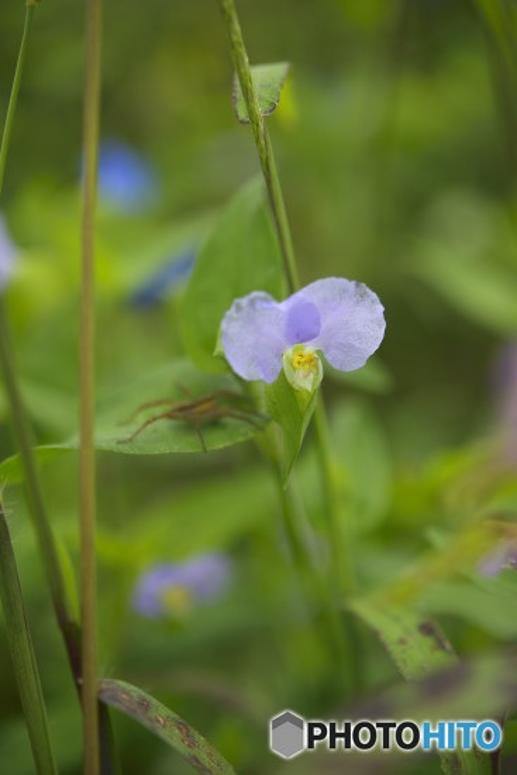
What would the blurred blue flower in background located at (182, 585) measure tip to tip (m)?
around 0.021 m

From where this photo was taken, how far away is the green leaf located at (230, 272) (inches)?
around 6.5 in

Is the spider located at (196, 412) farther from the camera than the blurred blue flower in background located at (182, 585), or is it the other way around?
the blurred blue flower in background

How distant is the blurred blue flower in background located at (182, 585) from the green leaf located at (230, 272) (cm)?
around 8.3 cm

